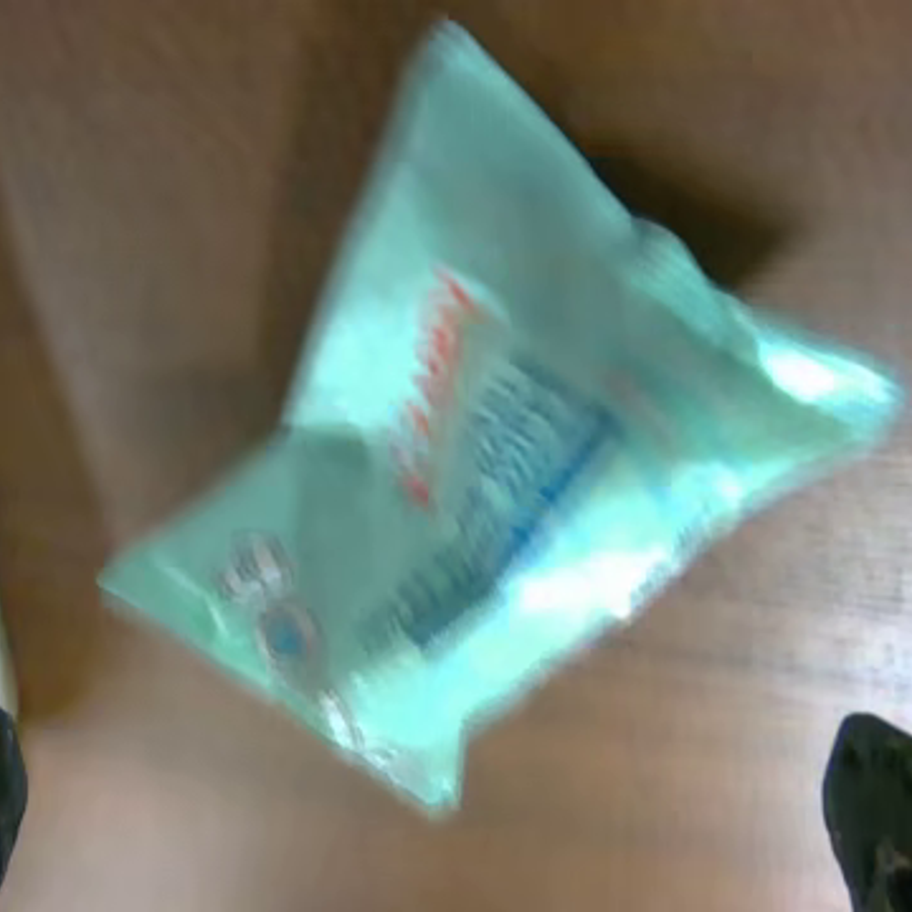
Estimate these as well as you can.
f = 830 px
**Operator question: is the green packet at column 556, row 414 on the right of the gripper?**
yes

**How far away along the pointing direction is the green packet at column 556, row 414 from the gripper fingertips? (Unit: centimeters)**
3.7 centimeters

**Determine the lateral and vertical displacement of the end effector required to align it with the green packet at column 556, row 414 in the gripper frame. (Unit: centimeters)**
right by 1.9 centimeters, up by 2.7 centimeters

